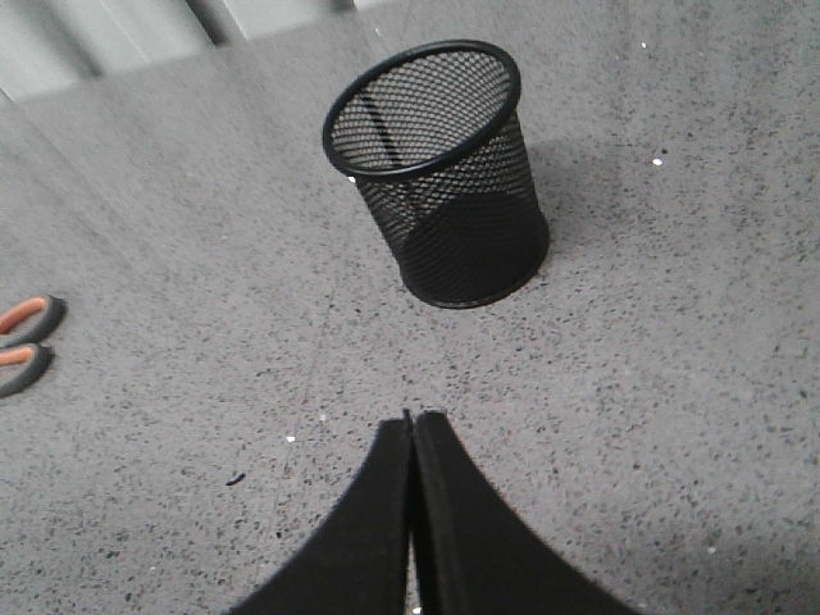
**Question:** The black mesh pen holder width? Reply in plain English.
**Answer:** Maybe 2.9 inches.

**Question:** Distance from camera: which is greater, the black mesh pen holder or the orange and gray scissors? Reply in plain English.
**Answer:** I think the orange and gray scissors.

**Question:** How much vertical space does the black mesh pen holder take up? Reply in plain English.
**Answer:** It stands 3.8 inches high.

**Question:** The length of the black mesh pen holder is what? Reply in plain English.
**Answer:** I'd guess 4.9 inches.

